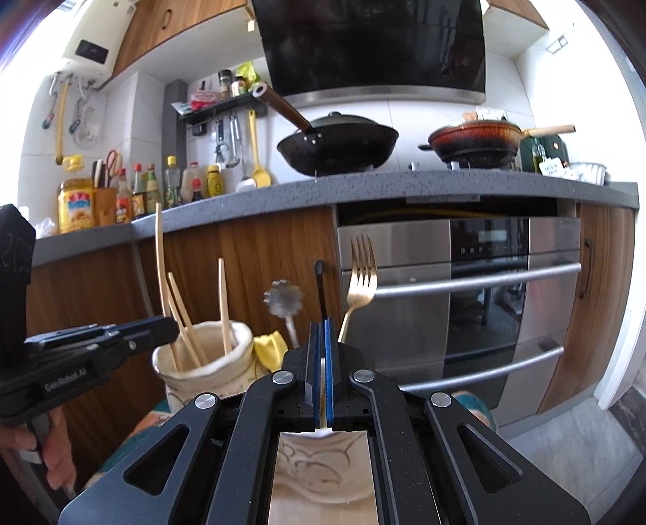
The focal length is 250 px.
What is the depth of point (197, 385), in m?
0.130
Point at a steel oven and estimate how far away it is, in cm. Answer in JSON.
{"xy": [485, 303], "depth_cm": 41.7}
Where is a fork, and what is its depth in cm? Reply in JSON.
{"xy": [362, 279], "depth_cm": 20.3}
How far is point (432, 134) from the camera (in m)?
0.632
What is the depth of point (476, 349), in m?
0.445
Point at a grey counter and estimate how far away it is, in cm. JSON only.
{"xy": [404, 186], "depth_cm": 36.3}
